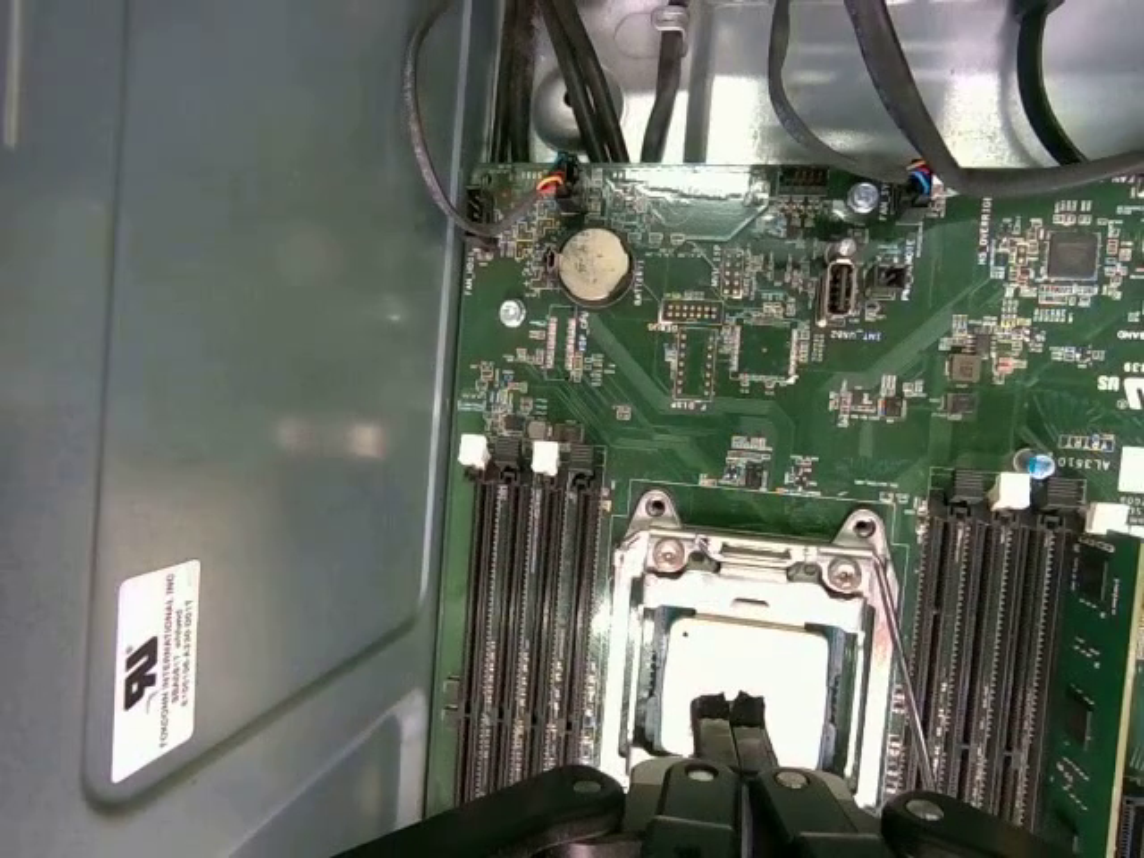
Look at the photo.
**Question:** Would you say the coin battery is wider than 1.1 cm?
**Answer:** yep

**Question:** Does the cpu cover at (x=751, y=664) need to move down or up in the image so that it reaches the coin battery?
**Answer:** up

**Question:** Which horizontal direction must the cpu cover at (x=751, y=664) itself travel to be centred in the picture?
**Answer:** left

